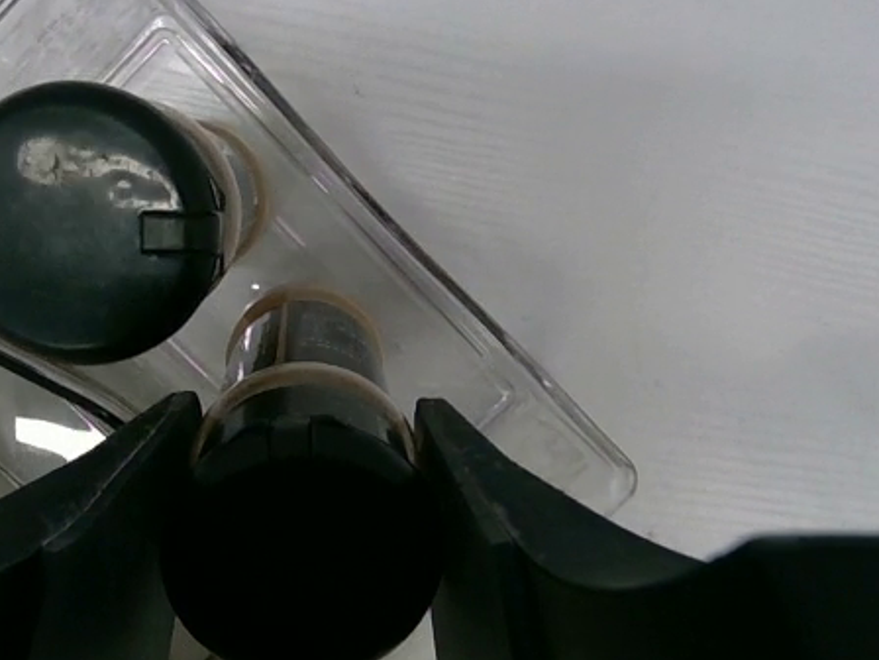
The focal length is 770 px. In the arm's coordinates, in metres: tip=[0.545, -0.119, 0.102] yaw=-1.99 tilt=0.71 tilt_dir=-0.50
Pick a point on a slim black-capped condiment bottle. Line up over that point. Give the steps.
Slim black-capped condiment bottle: at (301, 539)
Spot straight below the gripper: (308, 410)
Gap right in the image ~ -0.002 m
Gap up in the image ~ -0.004 m
Image right, in the arm's axes = (cos(yaw), sin(yaw)) = (cos(-1.99), sin(-1.99)) = (-0.407, -0.913)
Image up, in the arm's axes = (-sin(yaw), cos(yaw)) = (0.913, -0.407)
Move = gap right * image right + gap up * image up = -0.002 * (-0.407, -0.913) + (-0.004) * (0.913, -0.407) = (-0.003, 0.003) m
Goal = tip + move = (0.545, -0.119) + (-0.003, 0.003) = (0.542, -0.116) m
Distance to move = sqrt((-0.003)**2 + 0.003**2) = 0.004 m
Lined up before moving (within 0.02 m)? 0.004 < 0.02, so yes
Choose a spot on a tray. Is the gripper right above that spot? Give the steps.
Tray: at (505, 366)
Spot straight below the gripper: (308, 410)
Gap right in the image ~ 0.060 m
Gap up in the image ~ -0.008 m, ignoring height (the point only appears above the landing spot because of the viewpoint)
Image right, in the arm's axes = (cos(yaw), sin(yaw)) = (cos(-1.99), sin(-1.99)) = (-0.407, -0.913)
Image up, in the arm's axes = (-sin(yaw), cos(yaw)) = (0.913, -0.407)
Move = gap right * image right + gap up * image up = 0.060 * (-0.407, -0.913) + (-0.008) * (0.913, -0.407) = (-0.032, -0.052) m
Goal = tip + move = (0.545, -0.119) + (-0.032, -0.052) = (0.513, -0.171) m
Distance to move = sqrt((-0.032)**2 + (-0.052)**2) = 0.061 m
Lined up (within 0.02 m)? 0.061 >= 0.02, so no
